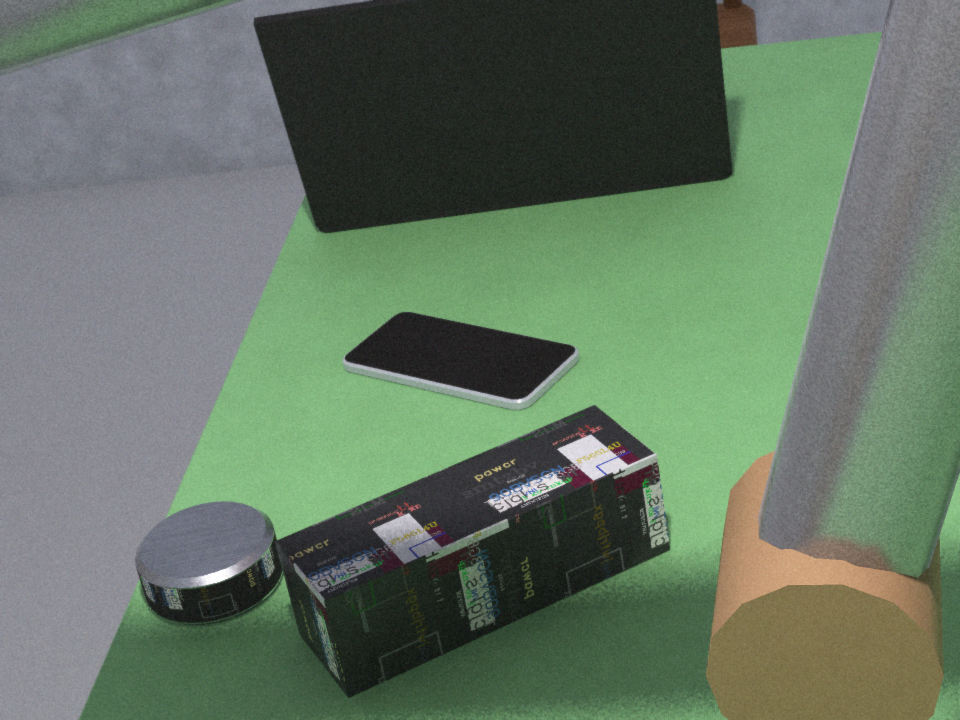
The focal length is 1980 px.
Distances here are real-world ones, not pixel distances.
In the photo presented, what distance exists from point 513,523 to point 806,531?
37.0 cm

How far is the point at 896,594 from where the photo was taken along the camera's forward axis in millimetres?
735

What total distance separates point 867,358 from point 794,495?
7.1 centimetres

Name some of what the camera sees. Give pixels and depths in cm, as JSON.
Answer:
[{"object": "phone", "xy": [462, 360], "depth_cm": 137.4}, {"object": "can", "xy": [209, 563], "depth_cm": 116.5}]

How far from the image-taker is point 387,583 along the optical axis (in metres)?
1.073

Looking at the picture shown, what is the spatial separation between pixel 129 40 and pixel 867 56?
7.293 feet

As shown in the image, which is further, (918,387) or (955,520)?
(955,520)

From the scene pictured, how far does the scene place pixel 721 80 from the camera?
4.898 feet

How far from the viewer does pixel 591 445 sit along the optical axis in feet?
3.755

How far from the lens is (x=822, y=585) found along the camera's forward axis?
2.398ft

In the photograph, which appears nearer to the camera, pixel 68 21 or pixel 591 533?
pixel 68 21

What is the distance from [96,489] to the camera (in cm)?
290.0

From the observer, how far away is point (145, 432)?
3018mm

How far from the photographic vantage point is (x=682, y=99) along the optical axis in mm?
1506

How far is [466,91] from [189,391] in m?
1.688

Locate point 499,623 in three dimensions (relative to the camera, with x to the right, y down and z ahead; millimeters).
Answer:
(11, 149, 1122)

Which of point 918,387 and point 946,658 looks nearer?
point 918,387

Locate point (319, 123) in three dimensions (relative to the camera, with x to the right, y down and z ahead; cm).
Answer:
(-12.3, -18.1, 151.6)
